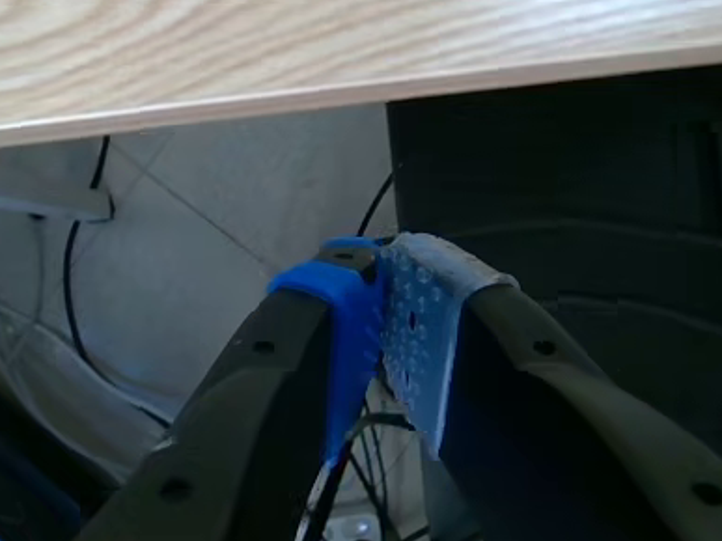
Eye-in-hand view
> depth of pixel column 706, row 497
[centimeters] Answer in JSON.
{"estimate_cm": 7.0}
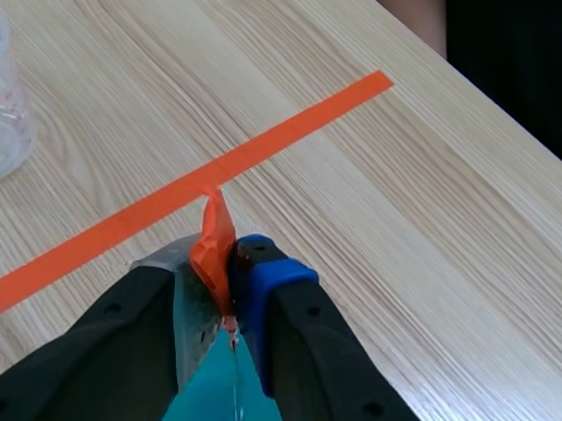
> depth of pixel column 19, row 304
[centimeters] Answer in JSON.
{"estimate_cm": 28.2}
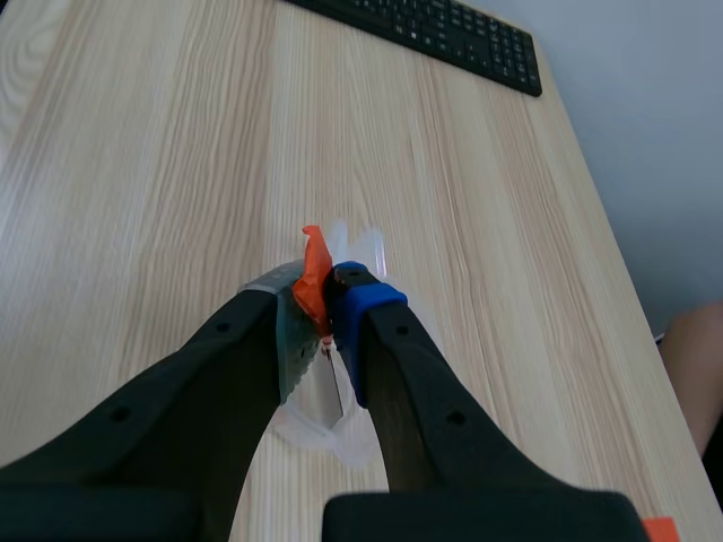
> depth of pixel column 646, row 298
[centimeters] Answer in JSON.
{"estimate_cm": 79.8}
